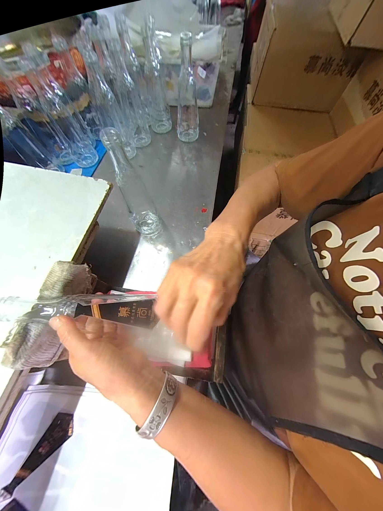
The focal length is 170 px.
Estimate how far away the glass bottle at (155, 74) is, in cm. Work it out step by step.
Endpoints: (147, 15), (164, 134)
True span ≈ 33.1 cm
Span in the image = √((164 - 147)² + (134 - 15)²) = 120 px
Depth = focal length · true span / span in the image = 170 · 33.1 / 120 = 46.9 cm
